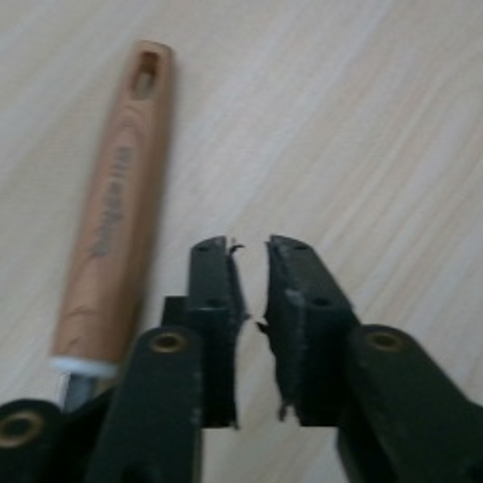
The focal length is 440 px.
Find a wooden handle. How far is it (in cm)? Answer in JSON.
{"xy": [113, 208], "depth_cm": 15.3}
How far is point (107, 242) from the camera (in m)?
0.150
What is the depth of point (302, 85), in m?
0.176
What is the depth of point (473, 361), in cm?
14.7
